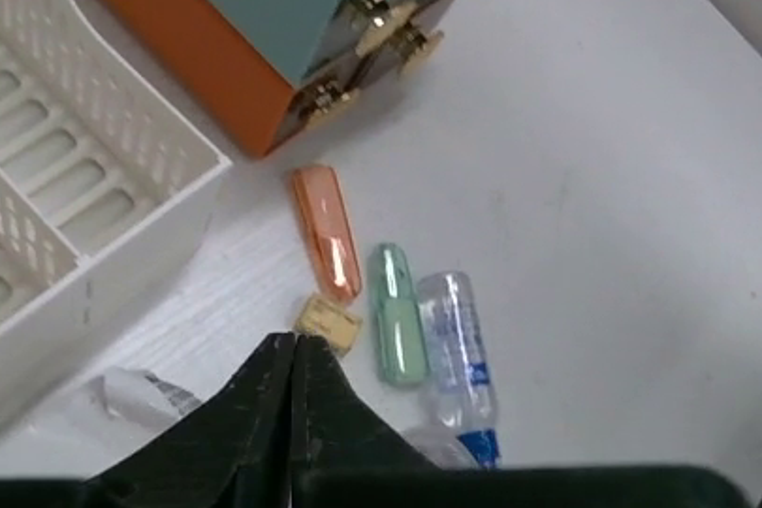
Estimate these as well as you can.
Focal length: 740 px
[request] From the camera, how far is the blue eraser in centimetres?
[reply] no blue eraser in this image
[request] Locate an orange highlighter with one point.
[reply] (324, 230)
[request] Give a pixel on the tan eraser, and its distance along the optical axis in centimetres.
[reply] (328, 320), 40.2 cm
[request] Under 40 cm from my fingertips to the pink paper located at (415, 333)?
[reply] can't see any pink paper
